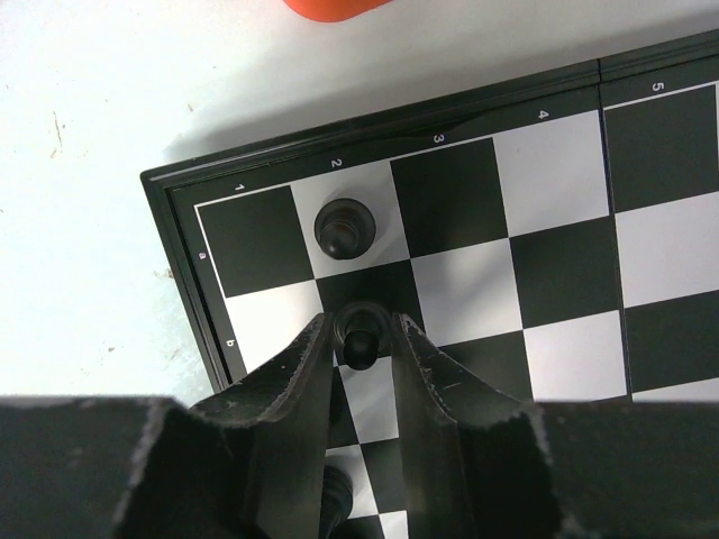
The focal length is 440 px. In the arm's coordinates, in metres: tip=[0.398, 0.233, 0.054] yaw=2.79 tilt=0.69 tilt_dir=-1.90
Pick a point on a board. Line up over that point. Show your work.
Board: at (547, 240)
Going straight down, the gripper lands at: (360, 321)
Error right in the image ~ 0.066 m
Error up in the image ~ 0.025 m
Image right, in the arm's axes = (cos(yaw), sin(yaw)) = (cos(2.79), sin(2.79)) = (-0.939, 0.344)
Image up, in the arm's axes = (-sin(yaw), cos(yaw)) = (-0.344, -0.939)
Move = error right * image right + error up * image up = 0.066 * (-0.939, 0.344) + 0.025 * (-0.344, -0.939) = (-0.071, -0.001) m
Target = tip + move = (0.398, 0.233) + (-0.071, -0.001) = (0.327, 0.232) m
Distance to move = sqrt((-0.071)**2 + (-0.001)**2) = 0.071 m
Lined up before the move (within 0.02 m)? 0.071 >= 0.02, so no
